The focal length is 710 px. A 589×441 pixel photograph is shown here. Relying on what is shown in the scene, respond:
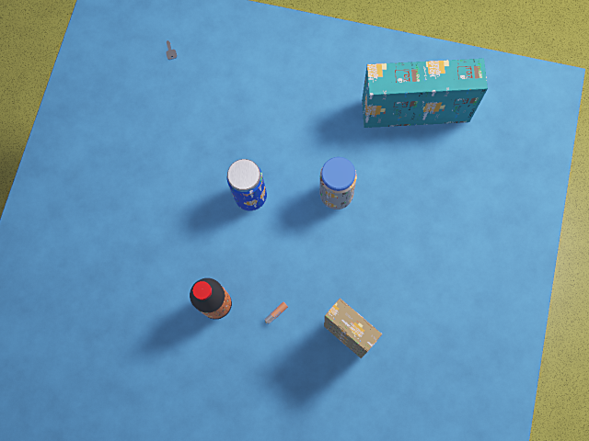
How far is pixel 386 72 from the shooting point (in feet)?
4.296

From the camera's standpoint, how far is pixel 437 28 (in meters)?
2.442

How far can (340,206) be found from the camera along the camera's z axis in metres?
1.390

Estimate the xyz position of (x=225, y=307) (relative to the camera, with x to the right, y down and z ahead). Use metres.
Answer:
(-0.127, 0.159, 1.310)

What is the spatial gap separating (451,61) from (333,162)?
0.289 m

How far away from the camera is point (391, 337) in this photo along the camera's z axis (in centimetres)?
135.2

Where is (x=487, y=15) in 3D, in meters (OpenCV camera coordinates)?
(0.667, -0.711, 2.449)

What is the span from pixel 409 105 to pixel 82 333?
76.1 centimetres

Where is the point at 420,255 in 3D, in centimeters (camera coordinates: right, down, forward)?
(24.6, 6.9, 138.9)

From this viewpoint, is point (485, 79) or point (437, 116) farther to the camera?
point (437, 116)

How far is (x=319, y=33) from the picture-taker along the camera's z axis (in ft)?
4.966

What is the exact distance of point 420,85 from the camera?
1300 mm

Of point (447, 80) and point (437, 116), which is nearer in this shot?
point (447, 80)

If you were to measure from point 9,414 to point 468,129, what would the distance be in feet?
3.442

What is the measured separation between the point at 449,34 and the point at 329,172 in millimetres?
1354

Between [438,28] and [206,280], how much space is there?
5.107ft

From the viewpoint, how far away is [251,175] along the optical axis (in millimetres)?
1292

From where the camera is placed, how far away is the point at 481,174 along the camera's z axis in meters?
1.426

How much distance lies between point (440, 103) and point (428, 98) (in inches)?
1.43

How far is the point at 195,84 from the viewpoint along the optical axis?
149.4 cm
